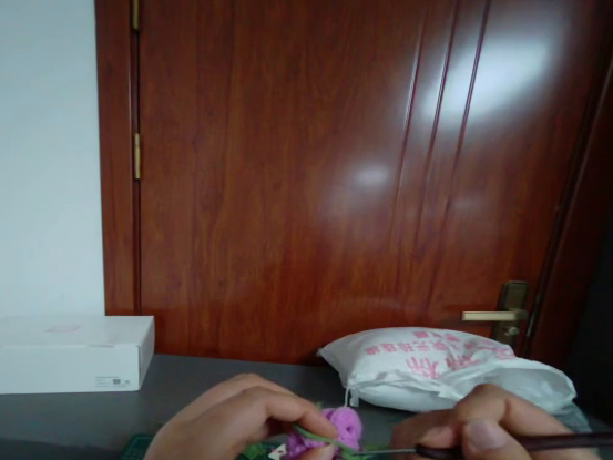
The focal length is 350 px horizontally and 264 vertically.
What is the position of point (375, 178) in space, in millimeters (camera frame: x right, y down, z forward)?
(141, -139, 848)

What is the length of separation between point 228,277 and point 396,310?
0.41 meters

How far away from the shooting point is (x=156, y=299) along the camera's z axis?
2.717 ft

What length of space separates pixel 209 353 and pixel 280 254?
15.39 inches

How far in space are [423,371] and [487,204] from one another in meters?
0.51

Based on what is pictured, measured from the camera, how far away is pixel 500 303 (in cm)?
84.4

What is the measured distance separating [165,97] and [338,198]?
48.3cm

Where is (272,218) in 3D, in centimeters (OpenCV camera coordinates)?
(-8.1, -3.2, 83.7)

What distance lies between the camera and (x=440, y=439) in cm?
14.9

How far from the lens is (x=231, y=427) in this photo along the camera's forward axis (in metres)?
0.13

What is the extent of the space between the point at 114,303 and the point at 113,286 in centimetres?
6.2

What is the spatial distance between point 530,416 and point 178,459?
0.16 meters

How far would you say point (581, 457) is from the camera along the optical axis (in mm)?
150

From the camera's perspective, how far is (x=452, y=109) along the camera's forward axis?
2.836ft

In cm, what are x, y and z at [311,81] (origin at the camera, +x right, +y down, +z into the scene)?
(0.1, -39.6, 84.1)

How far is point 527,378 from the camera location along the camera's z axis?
56.2 centimetres

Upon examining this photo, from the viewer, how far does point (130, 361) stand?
56.7cm

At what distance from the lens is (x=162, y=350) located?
82.9 centimetres
